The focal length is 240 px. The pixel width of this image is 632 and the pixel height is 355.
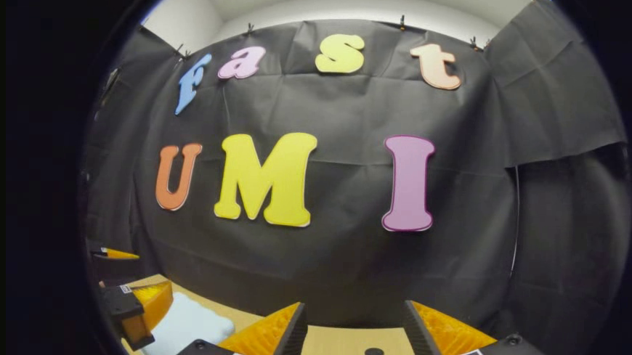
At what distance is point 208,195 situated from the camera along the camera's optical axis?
0.877 meters

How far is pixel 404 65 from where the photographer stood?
0.857 m

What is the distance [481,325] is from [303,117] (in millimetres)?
1196

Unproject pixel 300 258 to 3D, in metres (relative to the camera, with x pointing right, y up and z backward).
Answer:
(-0.057, -0.302, -0.751)

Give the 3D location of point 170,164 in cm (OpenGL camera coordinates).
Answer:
(-67.2, 10.3, -95.3)

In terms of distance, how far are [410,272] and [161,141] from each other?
4.184 ft

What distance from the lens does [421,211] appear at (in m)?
0.709

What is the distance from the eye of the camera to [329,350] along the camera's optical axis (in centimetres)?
52.7

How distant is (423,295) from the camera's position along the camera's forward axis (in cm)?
66.5

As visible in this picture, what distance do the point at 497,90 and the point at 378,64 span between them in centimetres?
61.2

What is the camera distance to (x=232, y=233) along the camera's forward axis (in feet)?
2.677

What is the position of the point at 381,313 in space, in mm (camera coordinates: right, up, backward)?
(218, -531, -682)

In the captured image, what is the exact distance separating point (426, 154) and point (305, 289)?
2.204 feet

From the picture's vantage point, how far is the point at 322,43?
946 millimetres

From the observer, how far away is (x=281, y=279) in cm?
75.1

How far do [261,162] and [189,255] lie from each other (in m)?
0.537

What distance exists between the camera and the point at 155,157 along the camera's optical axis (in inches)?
38.72

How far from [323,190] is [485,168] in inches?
24.43
